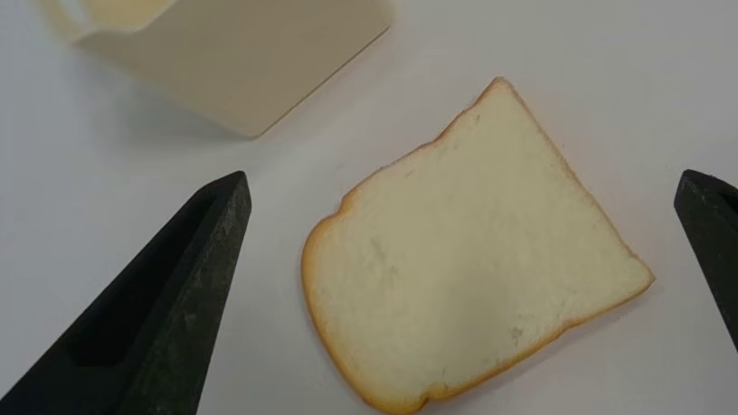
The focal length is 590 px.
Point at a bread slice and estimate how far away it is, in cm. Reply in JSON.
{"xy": [469, 258], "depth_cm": 25.0}
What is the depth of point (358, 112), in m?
0.305
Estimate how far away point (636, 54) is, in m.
0.270
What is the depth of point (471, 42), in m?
0.295
